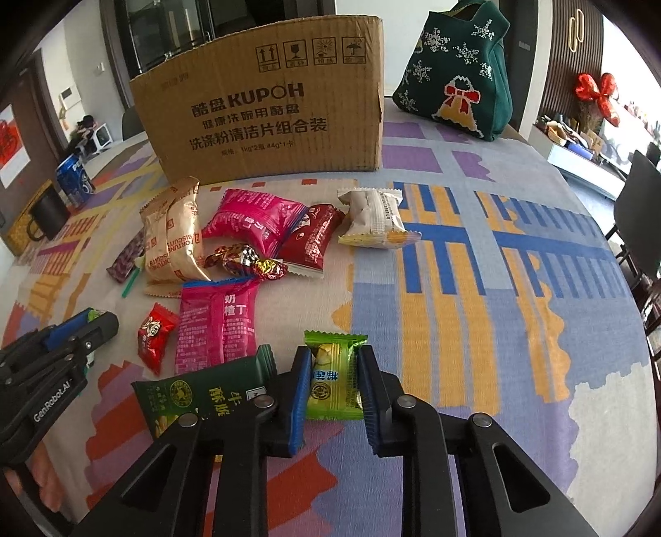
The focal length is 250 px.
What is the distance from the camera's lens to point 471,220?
0.598 ft

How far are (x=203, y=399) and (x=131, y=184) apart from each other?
0.394 meters

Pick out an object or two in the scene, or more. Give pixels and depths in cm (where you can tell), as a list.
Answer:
- foil candy (248,258): 14.8 cm
- green bag (459,70)
- tablecloth (496,289): 14.5 cm

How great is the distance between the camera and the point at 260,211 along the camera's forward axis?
16.5cm

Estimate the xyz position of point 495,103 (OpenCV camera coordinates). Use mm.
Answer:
(212, -238, 219)

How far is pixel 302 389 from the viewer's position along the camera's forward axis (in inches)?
3.37

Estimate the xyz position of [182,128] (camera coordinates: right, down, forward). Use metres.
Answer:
(-0.142, -0.146, 0.174)

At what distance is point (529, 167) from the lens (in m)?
0.240

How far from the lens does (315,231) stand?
6.19 inches

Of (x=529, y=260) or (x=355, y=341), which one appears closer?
(x=355, y=341)

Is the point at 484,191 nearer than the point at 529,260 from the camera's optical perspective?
No

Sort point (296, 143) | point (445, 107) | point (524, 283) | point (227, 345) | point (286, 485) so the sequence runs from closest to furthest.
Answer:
point (286, 485)
point (227, 345)
point (524, 283)
point (296, 143)
point (445, 107)

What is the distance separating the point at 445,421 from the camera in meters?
0.070

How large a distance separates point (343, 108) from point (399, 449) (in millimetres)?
217

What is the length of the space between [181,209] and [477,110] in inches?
13.82

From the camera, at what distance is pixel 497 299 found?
0.141 metres

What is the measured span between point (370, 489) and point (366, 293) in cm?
10.9

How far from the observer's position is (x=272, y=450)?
63 millimetres
